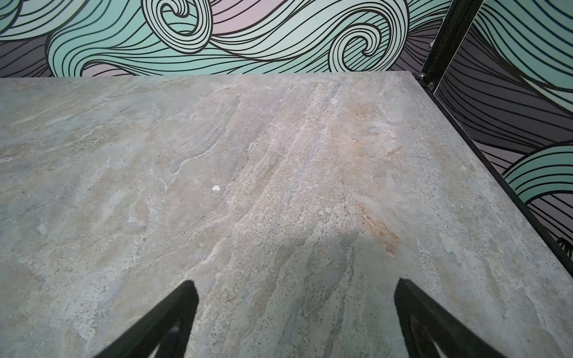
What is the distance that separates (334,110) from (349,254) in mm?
207

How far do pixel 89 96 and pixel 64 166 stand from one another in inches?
6.26

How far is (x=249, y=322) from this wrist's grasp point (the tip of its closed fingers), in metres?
0.080

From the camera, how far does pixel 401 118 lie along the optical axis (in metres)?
0.296

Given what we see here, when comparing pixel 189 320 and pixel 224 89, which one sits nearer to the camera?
pixel 189 320

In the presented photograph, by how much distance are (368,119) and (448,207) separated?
148 millimetres

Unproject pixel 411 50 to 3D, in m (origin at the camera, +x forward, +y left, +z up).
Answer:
(0.391, -0.227, 0.228)

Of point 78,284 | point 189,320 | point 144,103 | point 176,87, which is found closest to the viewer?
point 189,320

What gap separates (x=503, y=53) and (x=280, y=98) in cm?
32.3

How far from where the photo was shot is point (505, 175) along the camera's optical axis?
0.286 m

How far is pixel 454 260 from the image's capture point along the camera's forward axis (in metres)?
0.174

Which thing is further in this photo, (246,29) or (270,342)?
(246,29)

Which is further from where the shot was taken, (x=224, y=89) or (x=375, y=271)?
(x=224, y=89)

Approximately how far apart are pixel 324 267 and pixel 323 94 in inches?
10.28

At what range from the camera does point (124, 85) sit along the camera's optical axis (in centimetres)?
35.5

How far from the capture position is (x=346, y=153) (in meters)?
0.253

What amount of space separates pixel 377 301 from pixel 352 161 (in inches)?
6.84

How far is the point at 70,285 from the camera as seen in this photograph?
163 mm

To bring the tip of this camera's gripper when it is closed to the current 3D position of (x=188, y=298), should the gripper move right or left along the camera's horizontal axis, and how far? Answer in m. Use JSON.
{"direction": "left", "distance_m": 0.045}

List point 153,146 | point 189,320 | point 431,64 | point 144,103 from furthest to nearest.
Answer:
point 431,64 > point 144,103 > point 153,146 > point 189,320

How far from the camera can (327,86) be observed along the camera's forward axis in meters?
0.350

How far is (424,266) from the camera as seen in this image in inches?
6.74

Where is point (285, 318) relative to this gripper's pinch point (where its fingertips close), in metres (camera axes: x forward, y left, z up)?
(0.055, 0.006, -0.048)

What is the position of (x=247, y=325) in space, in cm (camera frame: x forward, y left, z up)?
(14.7, 3.4, -10.2)

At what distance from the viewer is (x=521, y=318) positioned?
14.8cm

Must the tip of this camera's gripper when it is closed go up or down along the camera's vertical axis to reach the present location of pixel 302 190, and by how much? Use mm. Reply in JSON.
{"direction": "up", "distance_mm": 36}

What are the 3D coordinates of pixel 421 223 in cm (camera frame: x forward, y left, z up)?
(19.5, -12.3, -4.3)
